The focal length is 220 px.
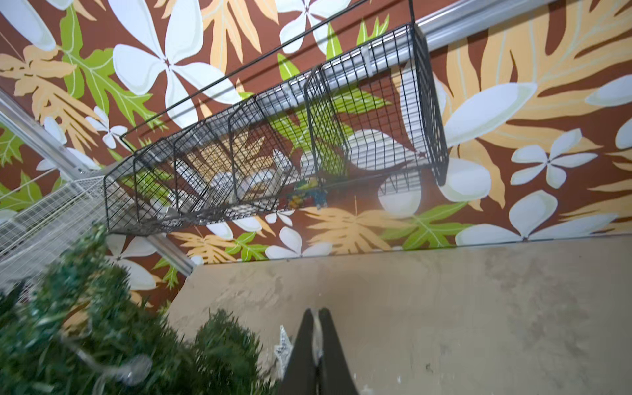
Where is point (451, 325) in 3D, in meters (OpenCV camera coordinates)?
(0.230, 0.202, 0.372)

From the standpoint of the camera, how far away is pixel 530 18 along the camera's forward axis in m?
0.244

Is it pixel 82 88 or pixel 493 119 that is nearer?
pixel 493 119

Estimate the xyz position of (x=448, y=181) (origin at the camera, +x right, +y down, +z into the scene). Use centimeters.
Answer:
(23.9, -2.6, 39.5)

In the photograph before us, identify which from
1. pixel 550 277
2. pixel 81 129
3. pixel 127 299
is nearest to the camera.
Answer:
pixel 127 299

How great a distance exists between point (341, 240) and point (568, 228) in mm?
426

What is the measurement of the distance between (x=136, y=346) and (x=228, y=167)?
0.358 metres

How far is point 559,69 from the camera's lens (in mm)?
268

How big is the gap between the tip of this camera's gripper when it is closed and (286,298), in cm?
49.2

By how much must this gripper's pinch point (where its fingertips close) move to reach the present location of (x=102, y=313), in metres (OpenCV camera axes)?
(-0.151, 0.026, 0.062)

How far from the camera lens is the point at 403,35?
24.8cm

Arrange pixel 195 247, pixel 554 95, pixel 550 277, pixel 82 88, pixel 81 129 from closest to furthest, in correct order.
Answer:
1. pixel 554 95
2. pixel 550 277
3. pixel 82 88
4. pixel 81 129
5. pixel 195 247

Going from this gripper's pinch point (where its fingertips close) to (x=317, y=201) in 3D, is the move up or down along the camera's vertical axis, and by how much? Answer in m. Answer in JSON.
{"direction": "up", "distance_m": 0.045}

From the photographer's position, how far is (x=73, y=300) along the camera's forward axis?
13.1 centimetres

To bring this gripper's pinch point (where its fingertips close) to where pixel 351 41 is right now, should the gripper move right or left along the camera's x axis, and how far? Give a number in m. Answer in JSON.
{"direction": "right", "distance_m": 0.048}

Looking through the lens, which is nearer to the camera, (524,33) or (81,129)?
(524,33)

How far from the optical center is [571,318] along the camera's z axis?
32.1 cm

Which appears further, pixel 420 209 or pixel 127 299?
pixel 420 209

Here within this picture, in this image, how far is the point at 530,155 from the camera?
1.108 feet

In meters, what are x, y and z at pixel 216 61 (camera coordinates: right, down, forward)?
(-0.153, -0.197, 0.346)

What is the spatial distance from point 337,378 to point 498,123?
0.393 m

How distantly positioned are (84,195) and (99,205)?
0.488 ft

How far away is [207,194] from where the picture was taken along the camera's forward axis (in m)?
0.543

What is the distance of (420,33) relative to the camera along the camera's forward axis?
0.673 feet

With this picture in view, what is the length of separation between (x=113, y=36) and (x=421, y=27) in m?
0.460

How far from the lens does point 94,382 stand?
14.1 cm

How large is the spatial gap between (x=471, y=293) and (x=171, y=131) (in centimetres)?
64.4
